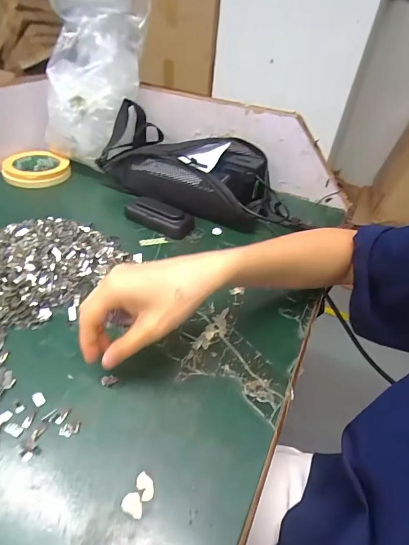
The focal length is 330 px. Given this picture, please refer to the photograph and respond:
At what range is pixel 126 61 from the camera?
0.543m

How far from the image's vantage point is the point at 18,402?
280mm

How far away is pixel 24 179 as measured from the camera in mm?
560

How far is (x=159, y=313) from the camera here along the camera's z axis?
265 mm

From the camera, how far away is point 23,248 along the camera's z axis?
398 millimetres

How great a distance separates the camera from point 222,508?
237 millimetres

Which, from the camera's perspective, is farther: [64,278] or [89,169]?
[89,169]

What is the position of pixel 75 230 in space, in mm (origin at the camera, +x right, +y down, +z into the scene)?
(-175, -57, 453)

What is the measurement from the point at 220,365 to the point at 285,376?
0.064 meters

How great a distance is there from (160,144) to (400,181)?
3.422 feet

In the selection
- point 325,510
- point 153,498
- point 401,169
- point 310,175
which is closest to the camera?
point 153,498

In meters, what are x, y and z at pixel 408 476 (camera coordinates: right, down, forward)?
(0.131, 0.132, 0.216)

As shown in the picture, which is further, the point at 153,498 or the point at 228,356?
the point at 228,356

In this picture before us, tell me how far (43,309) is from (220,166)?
33.3cm

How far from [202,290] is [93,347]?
0.105m

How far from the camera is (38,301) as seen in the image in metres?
0.359

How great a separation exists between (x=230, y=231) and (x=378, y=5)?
1198mm

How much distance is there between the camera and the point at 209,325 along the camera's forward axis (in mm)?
360

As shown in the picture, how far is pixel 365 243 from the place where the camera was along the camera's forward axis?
13.55 inches

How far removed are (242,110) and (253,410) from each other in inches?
18.72

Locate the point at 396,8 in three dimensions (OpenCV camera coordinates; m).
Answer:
(0.744, -1.024, 1.297)

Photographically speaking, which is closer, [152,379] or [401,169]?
[152,379]

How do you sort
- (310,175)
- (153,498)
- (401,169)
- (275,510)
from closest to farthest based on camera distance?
(153,498)
(275,510)
(310,175)
(401,169)
